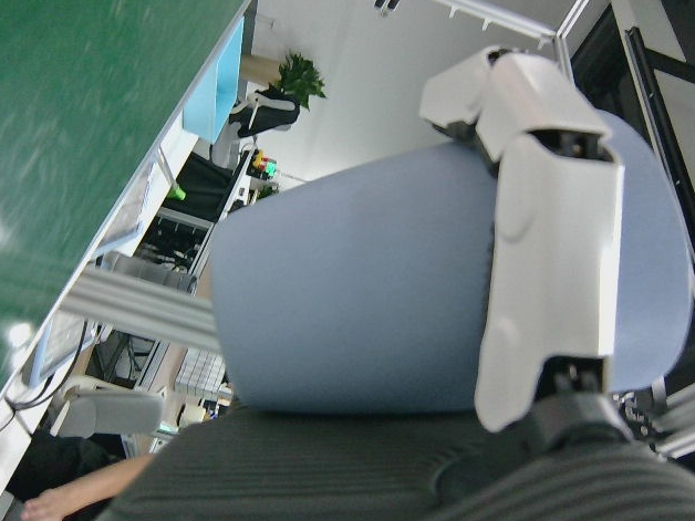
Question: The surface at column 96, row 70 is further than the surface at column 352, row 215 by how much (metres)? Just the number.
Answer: 0.254

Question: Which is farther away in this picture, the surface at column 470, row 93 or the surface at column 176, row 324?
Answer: surface at column 176, row 324

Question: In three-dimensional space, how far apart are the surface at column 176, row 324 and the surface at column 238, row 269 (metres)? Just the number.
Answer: 0.546

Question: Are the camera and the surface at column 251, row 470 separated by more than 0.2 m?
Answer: no

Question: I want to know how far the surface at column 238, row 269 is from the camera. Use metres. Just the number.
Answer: 0.115

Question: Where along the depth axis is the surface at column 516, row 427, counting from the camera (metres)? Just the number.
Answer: 0.079

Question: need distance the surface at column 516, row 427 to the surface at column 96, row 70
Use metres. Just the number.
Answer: 0.386

